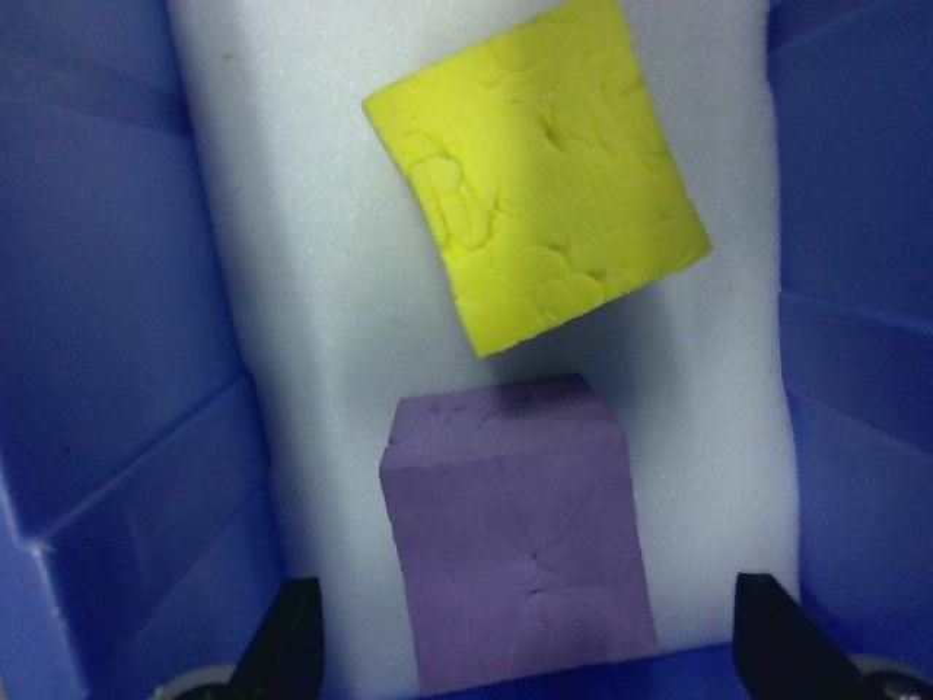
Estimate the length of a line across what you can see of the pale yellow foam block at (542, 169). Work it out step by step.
Real span: about 6.1 cm
Edges: (485, 42), (603, 302)
Apparent span = sqrt((603 - 485)^2 + (302 - 42)^2) = 286 px
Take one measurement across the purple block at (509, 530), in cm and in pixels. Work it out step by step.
Real span: about 5.6 cm
Edges: (398, 550), (633, 508)
Apparent span = sqrt((633 - 398)^2 + (550 - 508)^2) = 239 px
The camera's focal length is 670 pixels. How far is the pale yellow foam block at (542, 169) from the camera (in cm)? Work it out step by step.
Distance = focal length * real span / apparent span = 670 * 6.1 / 286 = 14.3 cm
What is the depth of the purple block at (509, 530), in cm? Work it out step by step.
Distance = focal length * real span / apparent span = 670 * 5.6 / 239 = 15.7 cm
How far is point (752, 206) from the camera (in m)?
0.20
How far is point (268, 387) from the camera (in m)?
0.21
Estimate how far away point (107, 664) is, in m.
0.12
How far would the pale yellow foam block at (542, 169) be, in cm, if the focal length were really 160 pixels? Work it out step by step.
Distance = focal length * real span / apparent span = 160 * 6.1 / 286 = 3.4 cm
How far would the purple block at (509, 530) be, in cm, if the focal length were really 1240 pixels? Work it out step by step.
Distance = focal length * real span / apparent span = 1240 * 5.6 / 239 = 29.1 cm
